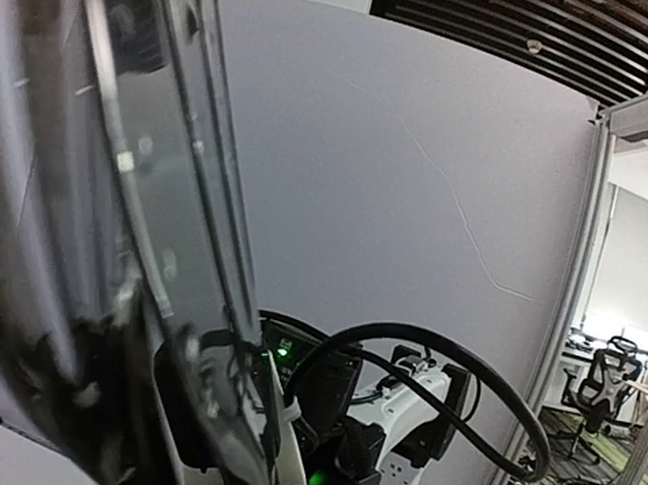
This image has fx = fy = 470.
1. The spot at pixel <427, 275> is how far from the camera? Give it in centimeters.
80.1 cm.
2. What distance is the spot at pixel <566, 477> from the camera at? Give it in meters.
3.257 m.
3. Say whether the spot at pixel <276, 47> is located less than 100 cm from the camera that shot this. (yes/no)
Yes.
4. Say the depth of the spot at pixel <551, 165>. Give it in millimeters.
802 mm.
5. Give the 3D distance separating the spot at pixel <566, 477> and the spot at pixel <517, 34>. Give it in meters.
3.463 m.
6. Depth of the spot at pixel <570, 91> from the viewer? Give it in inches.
31.4 in.
